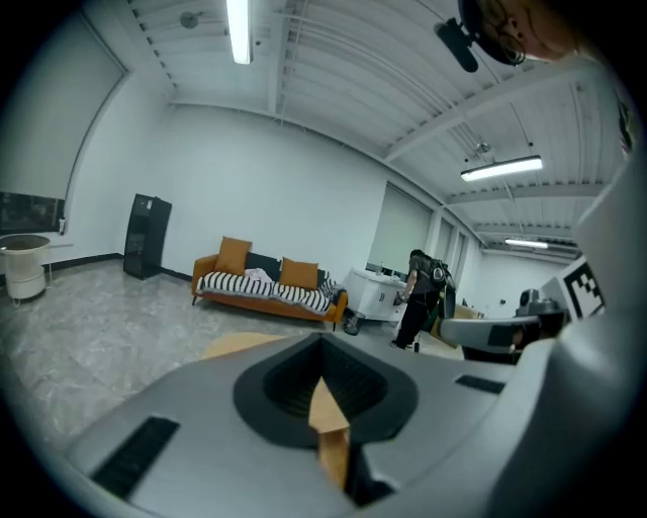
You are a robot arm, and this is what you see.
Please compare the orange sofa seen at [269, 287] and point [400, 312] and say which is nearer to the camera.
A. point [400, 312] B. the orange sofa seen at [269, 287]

B.

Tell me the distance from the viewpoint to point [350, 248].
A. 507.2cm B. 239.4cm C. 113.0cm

B.

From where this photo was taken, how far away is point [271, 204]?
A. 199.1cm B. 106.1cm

A.

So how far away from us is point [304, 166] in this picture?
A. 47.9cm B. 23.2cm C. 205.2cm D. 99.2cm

C.

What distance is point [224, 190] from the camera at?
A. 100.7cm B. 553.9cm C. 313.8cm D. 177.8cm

D.

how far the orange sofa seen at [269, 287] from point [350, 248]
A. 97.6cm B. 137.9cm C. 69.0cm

B.

